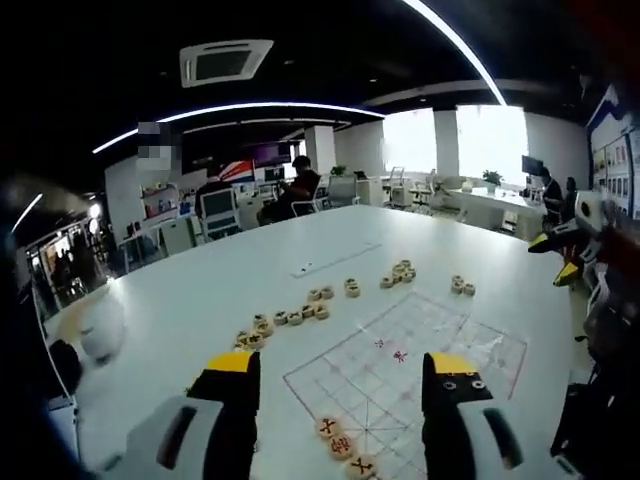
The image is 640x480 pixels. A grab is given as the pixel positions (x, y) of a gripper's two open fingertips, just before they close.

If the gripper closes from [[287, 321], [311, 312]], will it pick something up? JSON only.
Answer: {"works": false, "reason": "too_narrow"}

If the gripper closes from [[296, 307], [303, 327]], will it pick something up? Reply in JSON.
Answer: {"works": true}

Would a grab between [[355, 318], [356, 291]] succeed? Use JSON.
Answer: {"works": false, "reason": "finger_hits_object"}

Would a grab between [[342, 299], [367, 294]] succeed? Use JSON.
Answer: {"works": false, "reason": "slips"}

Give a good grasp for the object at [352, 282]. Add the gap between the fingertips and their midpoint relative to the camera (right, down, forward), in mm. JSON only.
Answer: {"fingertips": [[340, 290], [363, 287]], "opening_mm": 47, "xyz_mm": [33, 59, 420]}

